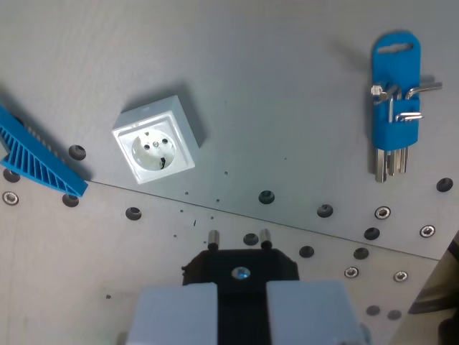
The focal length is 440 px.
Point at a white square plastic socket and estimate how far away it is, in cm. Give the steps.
Location: (153, 134)
Opposite edges: (144, 105), (167, 174)
Apparent size = √((167 - 144)² + (174 - 105)²) = 73 px
True size ≈ 7.1 cm
Distance from the camera = focal length · true size / apparent size = 440 · 7.1 / 73 = 42.8 cm
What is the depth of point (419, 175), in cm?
47.8
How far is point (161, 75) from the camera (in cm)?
42.6
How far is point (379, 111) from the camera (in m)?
0.43
